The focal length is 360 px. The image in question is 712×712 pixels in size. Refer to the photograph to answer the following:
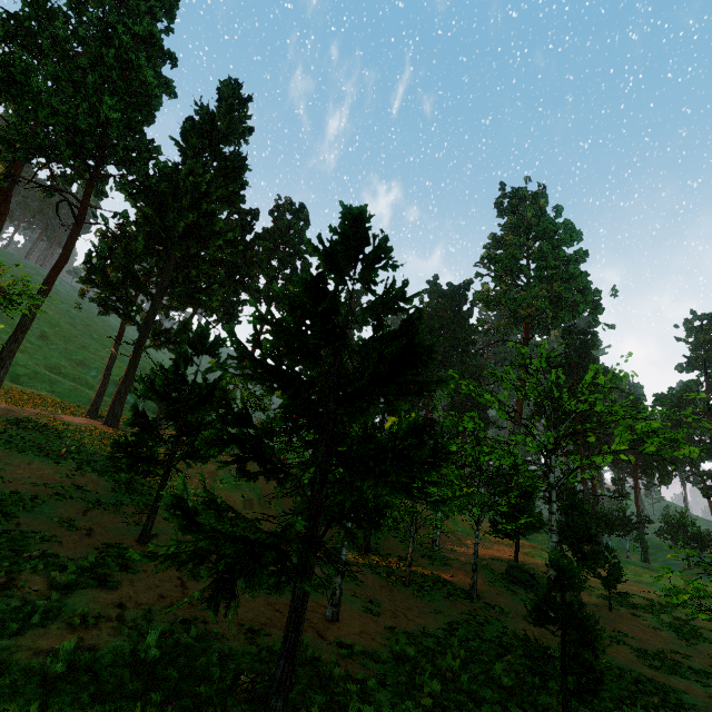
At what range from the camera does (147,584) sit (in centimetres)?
1027

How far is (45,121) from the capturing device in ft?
66.3

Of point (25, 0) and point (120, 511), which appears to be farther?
point (25, 0)

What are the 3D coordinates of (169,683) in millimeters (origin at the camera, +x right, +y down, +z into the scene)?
(-3106, 5461, 5934)

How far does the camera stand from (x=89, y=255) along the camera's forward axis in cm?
2447

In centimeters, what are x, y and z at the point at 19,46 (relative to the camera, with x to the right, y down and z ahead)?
(-2589, -2384, 2739)

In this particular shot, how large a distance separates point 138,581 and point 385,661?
727cm

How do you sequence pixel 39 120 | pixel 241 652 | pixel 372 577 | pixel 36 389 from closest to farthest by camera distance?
pixel 241 652
pixel 372 577
pixel 39 120
pixel 36 389

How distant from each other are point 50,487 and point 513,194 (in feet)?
218

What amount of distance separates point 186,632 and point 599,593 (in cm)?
2950

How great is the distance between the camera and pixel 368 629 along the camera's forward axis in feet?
38.5

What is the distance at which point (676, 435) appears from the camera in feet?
47.6

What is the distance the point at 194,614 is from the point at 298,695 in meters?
3.58

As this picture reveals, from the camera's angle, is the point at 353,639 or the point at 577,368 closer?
the point at 353,639

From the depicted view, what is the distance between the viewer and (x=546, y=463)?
61.6 ft

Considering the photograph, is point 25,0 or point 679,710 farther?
point 25,0

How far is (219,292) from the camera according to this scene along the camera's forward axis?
31.6 m

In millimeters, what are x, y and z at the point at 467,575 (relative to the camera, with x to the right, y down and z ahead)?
(6865, 13491, 21859)

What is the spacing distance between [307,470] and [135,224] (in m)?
30.9

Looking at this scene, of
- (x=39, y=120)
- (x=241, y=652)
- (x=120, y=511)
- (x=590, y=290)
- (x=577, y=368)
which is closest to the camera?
(x=241, y=652)

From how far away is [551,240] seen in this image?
5412cm

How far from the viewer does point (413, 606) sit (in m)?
15.7

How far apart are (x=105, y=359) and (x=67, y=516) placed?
1750 inches
